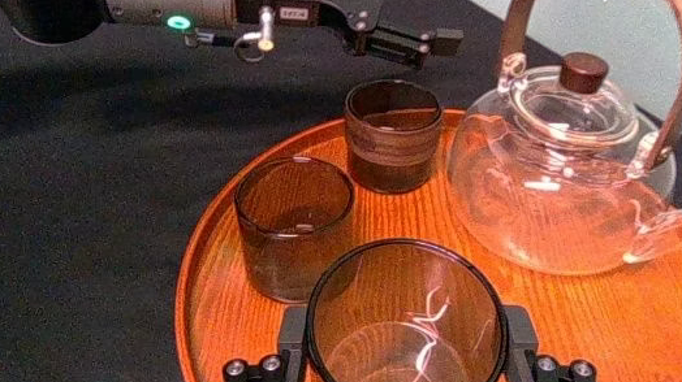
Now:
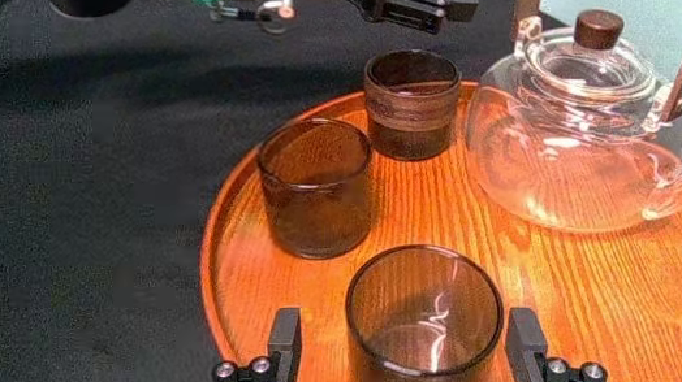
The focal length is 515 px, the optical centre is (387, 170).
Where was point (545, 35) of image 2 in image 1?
[529, 74]
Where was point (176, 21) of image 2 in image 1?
[148, 34]
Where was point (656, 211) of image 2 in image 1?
[638, 255]
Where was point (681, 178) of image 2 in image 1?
[664, 224]
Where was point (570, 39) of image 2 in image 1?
[554, 78]
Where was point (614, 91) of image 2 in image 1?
[598, 137]
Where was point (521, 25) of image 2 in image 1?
[505, 61]
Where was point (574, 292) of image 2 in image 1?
[556, 338]
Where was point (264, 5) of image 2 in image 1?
[243, 37]
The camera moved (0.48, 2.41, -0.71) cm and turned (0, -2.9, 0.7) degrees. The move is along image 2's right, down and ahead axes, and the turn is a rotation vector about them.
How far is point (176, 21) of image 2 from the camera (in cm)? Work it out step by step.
Same point in image 1: (148, 34)
Lens distortion: small
With the camera's turn undone = (148, 34) rotated by (0, 2.9, -0.7) degrees = (177, 40)
Shift in y = 40 - 21 = 19 px
Pixels from centre = 40 - 170 = -130 px
Depth = (focal length * move down - pixels from centre * move ahead) / shift = (515 * 2.41 - (-130) * (-0.71)) / 19 = (1241.15 - 92.3) / 19 = 1148.85 / 19 = 60.5 cm
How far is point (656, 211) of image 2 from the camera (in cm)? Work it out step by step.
Same point in image 1: (638, 255)
Lens distortion: small
With the camera's turn undone = (638, 255) rotated by (0, 2.9, -0.7) degrees = (672, 254)
Shift in y = 254 - 211 = 43 px
Pixels from centre = 254 - 170 = 84 px
Depth = (focal length * move down - pixels from centre * move ahead) / shift = (515 * 2.41 - 84 * (-0.71)) / 43 = (1241.15 - (-59.64)) / 43 = 1300.79 / 43 = 30.3 cm
